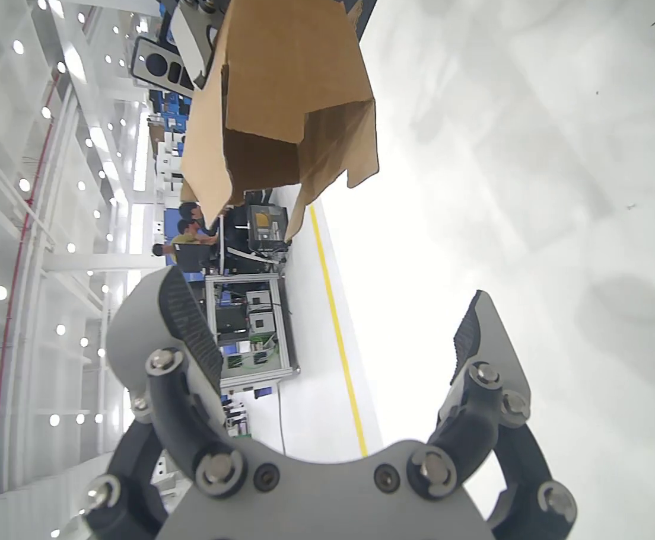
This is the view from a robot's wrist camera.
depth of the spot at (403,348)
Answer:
Approx. 44.3 centimeters
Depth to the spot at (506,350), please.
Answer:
Approx. 9.2 centimeters
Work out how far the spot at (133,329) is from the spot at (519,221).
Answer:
Approx. 31.8 centimeters
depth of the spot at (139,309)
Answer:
Approx. 8.7 centimeters
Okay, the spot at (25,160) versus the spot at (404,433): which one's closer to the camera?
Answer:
The spot at (404,433)
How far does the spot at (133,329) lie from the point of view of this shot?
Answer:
Approx. 8.3 centimeters
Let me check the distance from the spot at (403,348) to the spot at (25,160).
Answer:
Approx. 703.8 centimeters
